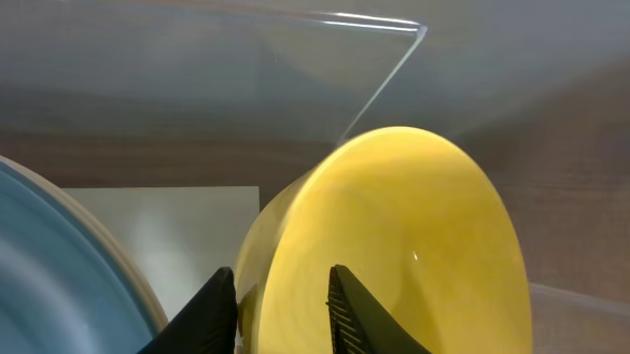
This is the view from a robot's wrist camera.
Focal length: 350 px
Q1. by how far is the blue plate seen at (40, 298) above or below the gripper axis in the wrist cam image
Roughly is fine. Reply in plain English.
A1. 2 centimetres down relative to the gripper axis.

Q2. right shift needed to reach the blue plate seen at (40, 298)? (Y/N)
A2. N

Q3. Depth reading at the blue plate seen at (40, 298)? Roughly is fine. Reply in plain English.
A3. It's about 12 centimetres away.

